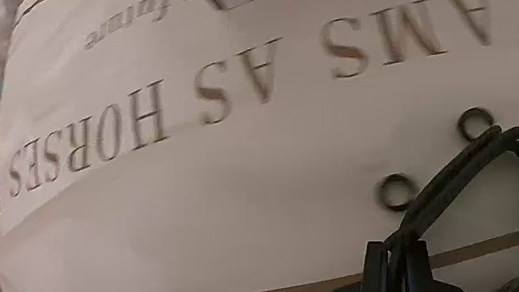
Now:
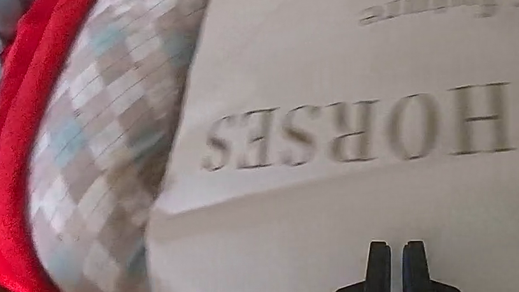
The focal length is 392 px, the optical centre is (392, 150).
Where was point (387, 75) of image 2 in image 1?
[95, 93]
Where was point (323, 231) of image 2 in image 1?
[70, 228]
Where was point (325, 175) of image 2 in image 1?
[68, 185]
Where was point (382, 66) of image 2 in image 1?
[93, 86]
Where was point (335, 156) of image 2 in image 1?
[71, 168]
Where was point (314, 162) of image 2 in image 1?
[61, 176]
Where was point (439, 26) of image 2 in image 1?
[128, 38]
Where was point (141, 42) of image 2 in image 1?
out of view
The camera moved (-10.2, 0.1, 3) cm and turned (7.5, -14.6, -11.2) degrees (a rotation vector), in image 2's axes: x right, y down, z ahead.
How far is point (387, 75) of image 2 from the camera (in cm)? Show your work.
In image 1: (95, 93)
Lens distortion: too large to triangulate
Depth by eye ~ 17.0 cm
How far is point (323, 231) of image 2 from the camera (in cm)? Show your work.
In image 1: (70, 228)
Lens distortion: too large to triangulate
Depth by eye ~ 14.9 cm
